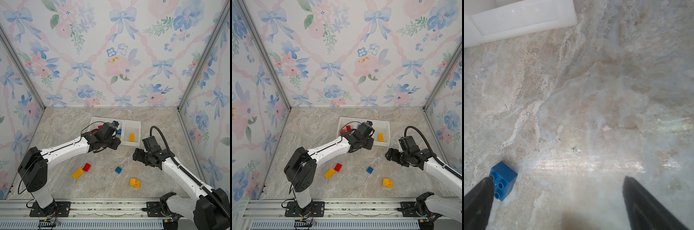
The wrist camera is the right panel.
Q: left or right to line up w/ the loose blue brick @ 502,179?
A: left
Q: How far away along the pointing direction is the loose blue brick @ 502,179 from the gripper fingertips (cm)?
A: 7.3
